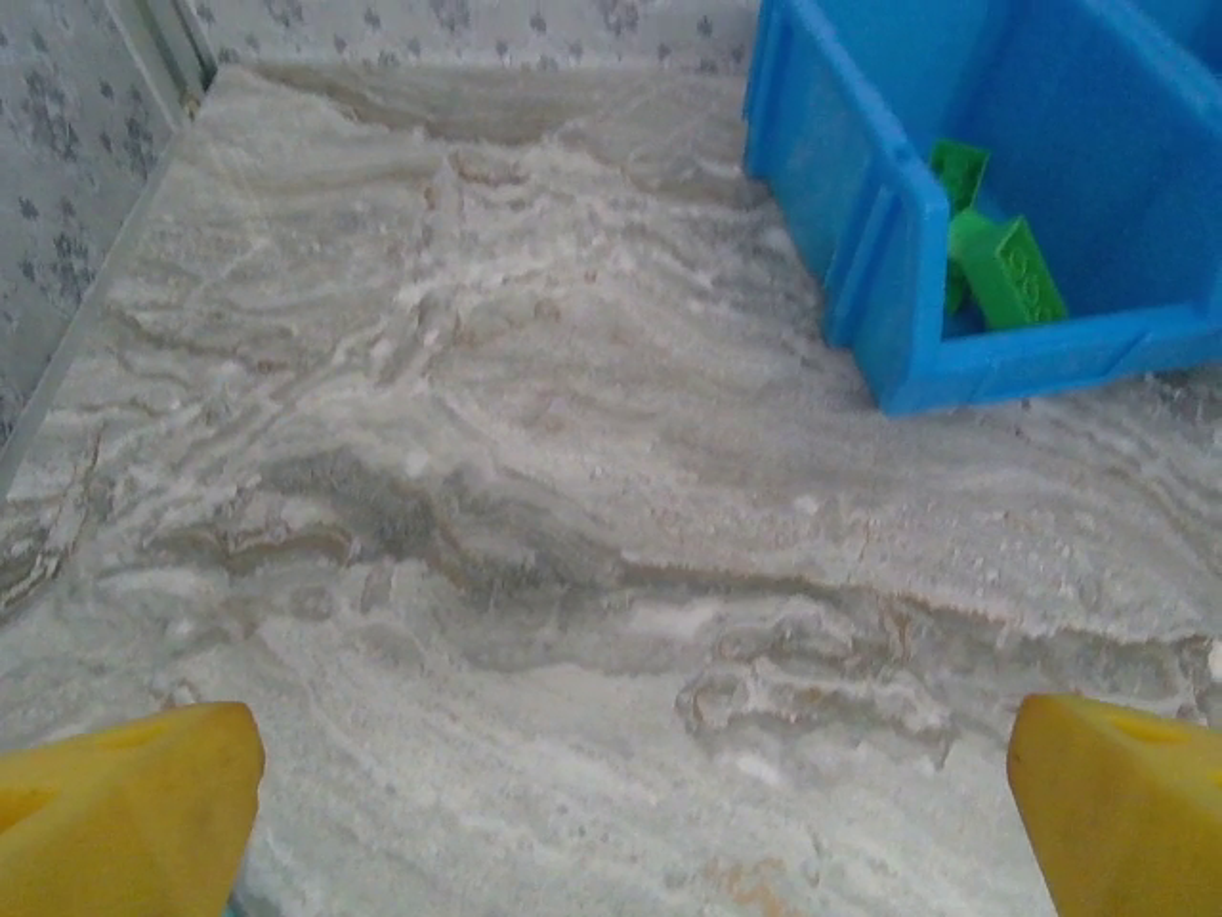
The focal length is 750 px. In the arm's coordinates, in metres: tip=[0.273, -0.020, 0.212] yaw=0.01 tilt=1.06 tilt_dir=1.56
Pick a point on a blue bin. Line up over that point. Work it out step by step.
Blue bin: at (1096, 115)
Where the gripper would land: (611, 892)
Offset right in the image ≈ 0.218 m
Offset up in the image ≈ 0.300 m
Image right, in the arm's axes = (cos(yaw), sin(yaw)) = (cos(0.01), sin(0.01)) = (1.000, 0.010)
Image up, in the arm's axes = (-sin(yaw), cos(yaw)) = (-0.010, 1.000)
Move = offset right × image right + offset up × image up = 0.218 × (1.000, 0.010) + 0.300 × (-0.010, 1.000) = (0.215, 0.302) m
Target = tip + move = (0.273, -0.020) + (0.215, 0.302) = (0.488, 0.282) m
Length of the move = √(0.215² + 0.302²) = 0.371 m
Lined up before moving (within 0.02 m)? 0.371 ≥ 0.02, so no
